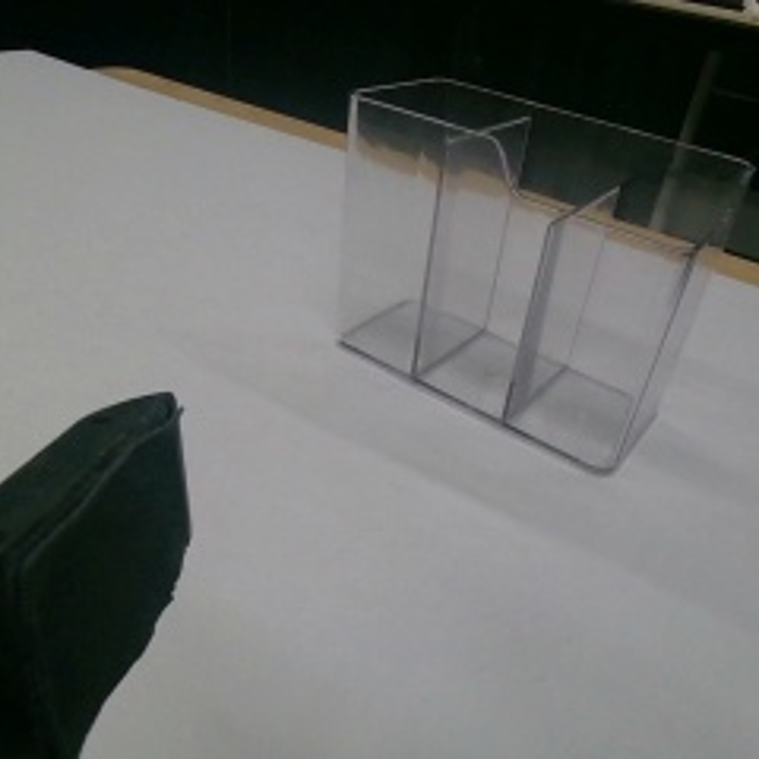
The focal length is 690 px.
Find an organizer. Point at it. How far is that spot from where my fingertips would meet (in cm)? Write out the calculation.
Where the fingertips would meet: at (473, 419), depth ≈ 11.2 cm
Organizer: at (536, 213), depth ≈ 21.3 cm
Ahead = object depth - fingertip depth = 21.3 - 11.2 = 10.1 cm
Right of the fingertips ≈ 2.7 cm
Down from the fingertips ≈ -5.8 cm
Straight-line distance = √(ahead² + right² + down²) = √(10.1² + 2.7² + (-5.8)²) = 12.0 cm
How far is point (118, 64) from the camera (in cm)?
140.6
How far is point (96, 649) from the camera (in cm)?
6.9
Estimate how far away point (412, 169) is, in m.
0.233
